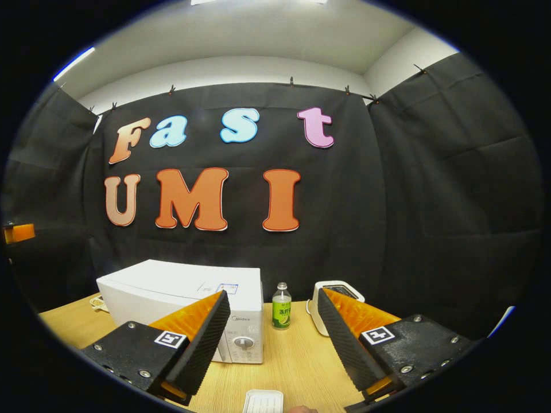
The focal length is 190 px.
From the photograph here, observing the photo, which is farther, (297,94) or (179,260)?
(297,94)

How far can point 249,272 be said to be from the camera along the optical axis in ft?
1.66

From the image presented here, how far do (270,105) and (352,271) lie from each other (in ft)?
3.45

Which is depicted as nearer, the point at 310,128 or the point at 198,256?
the point at 198,256

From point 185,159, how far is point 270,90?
2.158ft

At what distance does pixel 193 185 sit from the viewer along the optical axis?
2.474 ft

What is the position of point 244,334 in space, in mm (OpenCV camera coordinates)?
(-57, 282, 271)

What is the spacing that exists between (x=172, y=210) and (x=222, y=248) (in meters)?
0.30

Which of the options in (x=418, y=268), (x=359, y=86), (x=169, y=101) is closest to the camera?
(x=418, y=268)

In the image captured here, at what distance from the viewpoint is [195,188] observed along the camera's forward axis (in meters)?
0.75

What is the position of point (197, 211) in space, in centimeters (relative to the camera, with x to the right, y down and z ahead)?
(-34.0, 2.6, 74.6)

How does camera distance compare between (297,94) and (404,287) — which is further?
(297,94)

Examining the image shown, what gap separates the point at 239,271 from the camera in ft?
1.67

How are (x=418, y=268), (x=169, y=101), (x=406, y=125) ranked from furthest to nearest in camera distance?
(x=169, y=101)
(x=406, y=125)
(x=418, y=268)

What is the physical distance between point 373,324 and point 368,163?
0.95m

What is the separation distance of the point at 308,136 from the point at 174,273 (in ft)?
2.80

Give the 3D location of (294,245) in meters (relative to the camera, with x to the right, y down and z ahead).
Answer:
(0.081, 0.189, 0.771)

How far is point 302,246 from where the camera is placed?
0.77 meters

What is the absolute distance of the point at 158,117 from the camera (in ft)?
2.50

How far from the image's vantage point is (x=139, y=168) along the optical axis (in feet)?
2.40

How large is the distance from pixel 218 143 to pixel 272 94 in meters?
0.47

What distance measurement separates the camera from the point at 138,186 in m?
0.72

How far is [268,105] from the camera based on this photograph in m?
0.85
